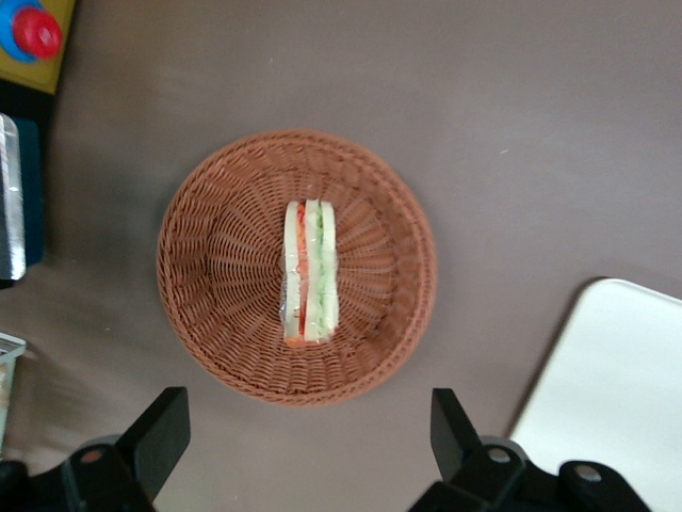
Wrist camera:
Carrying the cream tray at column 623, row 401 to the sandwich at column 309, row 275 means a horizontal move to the left in the frame.
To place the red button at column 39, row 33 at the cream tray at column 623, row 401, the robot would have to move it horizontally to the right in the image.
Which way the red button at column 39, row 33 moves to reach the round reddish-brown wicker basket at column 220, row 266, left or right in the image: right.
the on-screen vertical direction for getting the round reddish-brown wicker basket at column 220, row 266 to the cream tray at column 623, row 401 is down
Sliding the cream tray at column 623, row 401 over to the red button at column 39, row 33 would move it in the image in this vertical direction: up.
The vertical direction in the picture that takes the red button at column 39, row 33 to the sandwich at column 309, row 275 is down.
